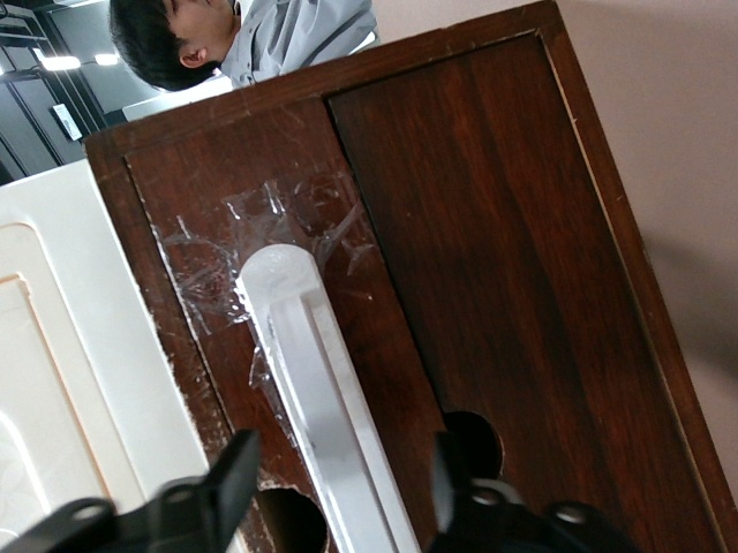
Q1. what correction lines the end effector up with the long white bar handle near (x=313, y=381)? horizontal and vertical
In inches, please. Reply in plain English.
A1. Pointing the fingers straight at the long white bar handle near (x=313, y=381) calls for a shift of 0.4 inches to the left and 0.6 inches up.

